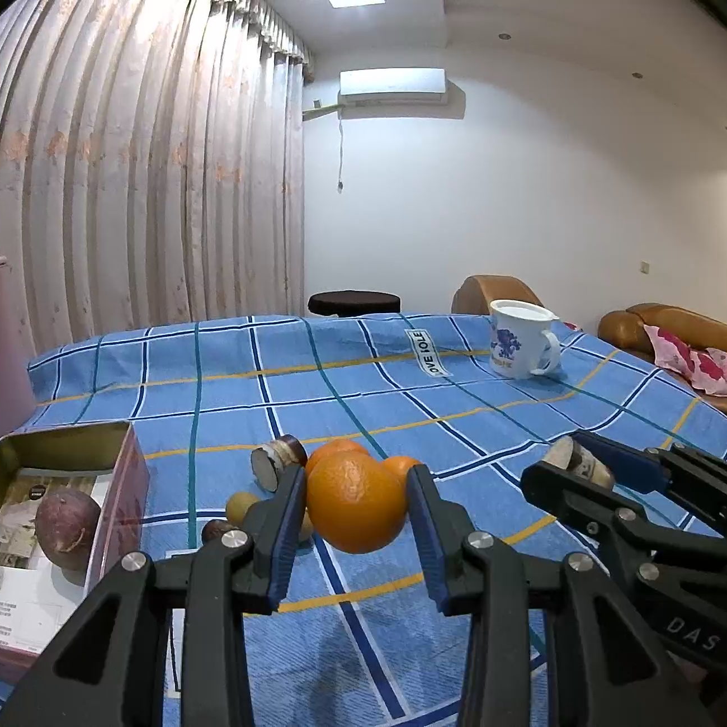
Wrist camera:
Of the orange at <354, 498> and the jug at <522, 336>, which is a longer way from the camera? The jug is more distant.
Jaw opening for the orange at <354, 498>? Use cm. I'd put it at 3.7 centimeters.
